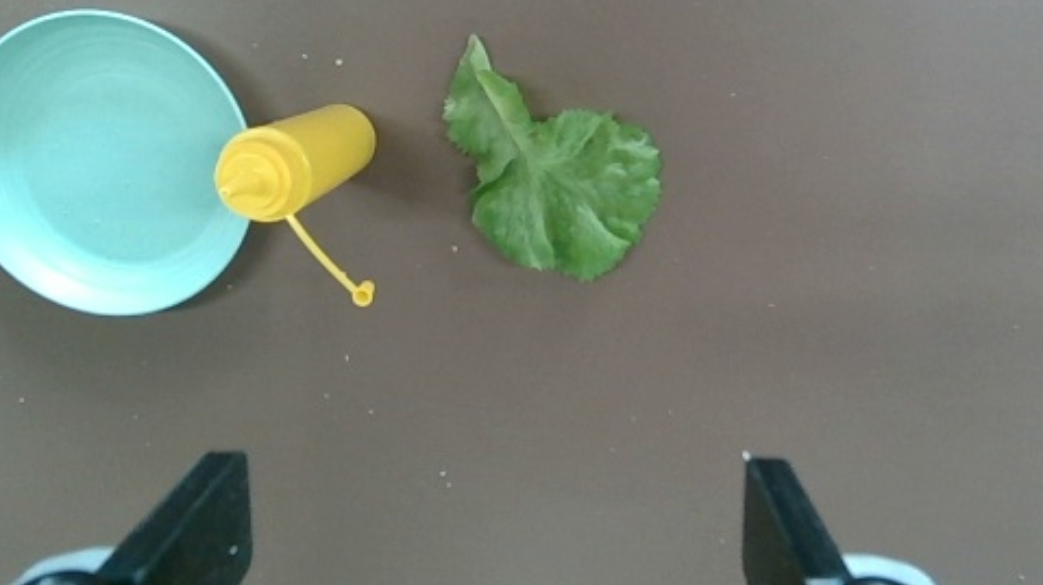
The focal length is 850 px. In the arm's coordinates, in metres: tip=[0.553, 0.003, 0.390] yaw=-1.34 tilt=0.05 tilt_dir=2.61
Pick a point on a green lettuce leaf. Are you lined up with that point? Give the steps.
Green lettuce leaf: pixel (567, 194)
Going straight down, the gripper lands at: (560, 172)
Gap right in the image ≈ 0.005 m
Gap up in the image ≈ -0.014 m
Image right, in the arm's axes = (cos(yaw), sin(yaw)) = (cos(-1.34), sin(-1.34)) = (0.229, -0.973)
Image up, in the arm's axes = (-sin(yaw), cos(yaw)) = (0.973, 0.229)
Move = gap right × image right + gap up × image up = 0.005 × (0.229, -0.973) + (-0.014) × (0.973, 0.229) = (-0.012, -0.008) m
New position = tip + move = (0.553, 0.003) + (-0.012, -0.008) = (0.541, -0.005) m
Length of the move = √((-0.012)² + (-0.008)²) = 0.014 m
Lined up (within 0.02 m)? 0.014 < 0.02, so yes
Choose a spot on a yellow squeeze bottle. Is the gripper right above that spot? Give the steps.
Yellow squeeze bottle: pixel (281, 166)
Going straight down, the gripper lands at: (560, 172)
Gap right in the image ≈ -0.130 m
Gap up in the image ≈ 0.025 m
Image right, in the arm's axes = (cos(yaw), sin(yaw)) = (cos(-1.34), sin(-1.34)) = (0.229, -0.973)
Image up, in the arm's axes = (-sin(yaw), cos(yaw)) = (0.973, 0.229)
Move = gap right × image right + gap up × image up = -0.130 × (0.229, -0.973) + 0.025 × (0.973, 0.229) = (-0.005, 0.132) m
New position = tip + move = (0.553, 0.003) + (-0.005, 0.132) = (0.548, 0.135) m
Length of the move = √((-0.005)² + 0.132²) = 0.132 m
Lined up (within 0.02 m)? 0.132 ≥ 0.02, so no
